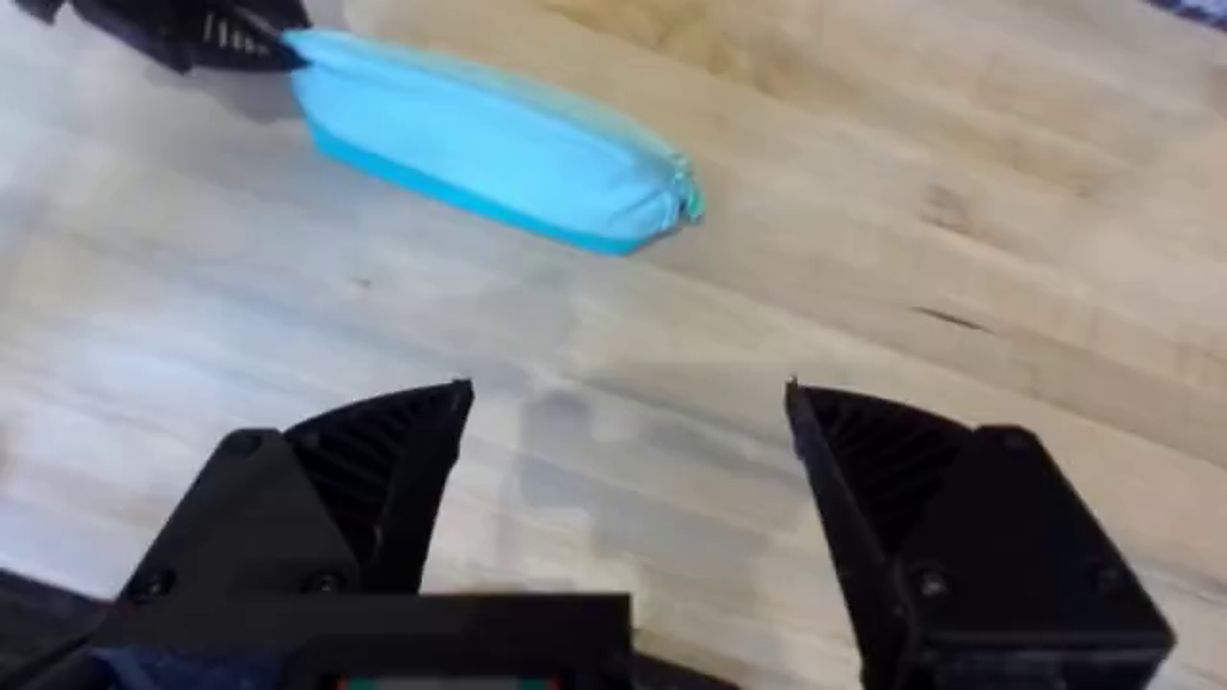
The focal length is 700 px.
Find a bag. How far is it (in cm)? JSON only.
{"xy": [487, 142], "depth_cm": 38.4}
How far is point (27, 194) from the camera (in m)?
0.43
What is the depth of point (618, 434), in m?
0.46
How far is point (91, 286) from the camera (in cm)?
43.5
